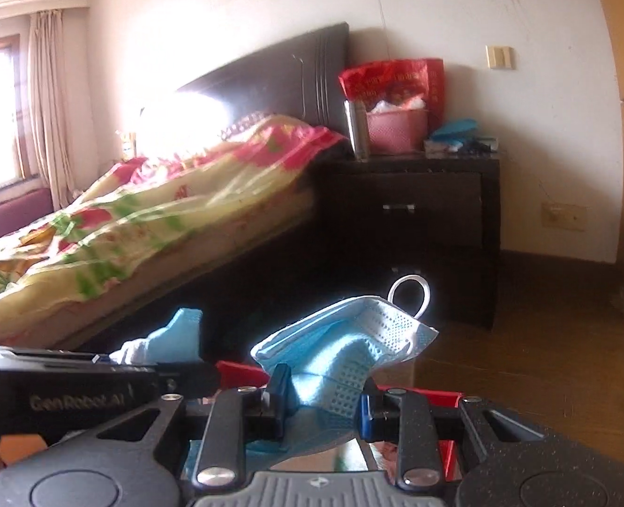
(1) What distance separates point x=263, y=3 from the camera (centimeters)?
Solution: About 135.2 centimeters.
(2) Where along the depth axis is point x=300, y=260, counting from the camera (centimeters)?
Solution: Roughly 103.7 centimeters from the viewpoint.
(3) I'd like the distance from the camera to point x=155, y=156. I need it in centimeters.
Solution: 149.7 centimeters.
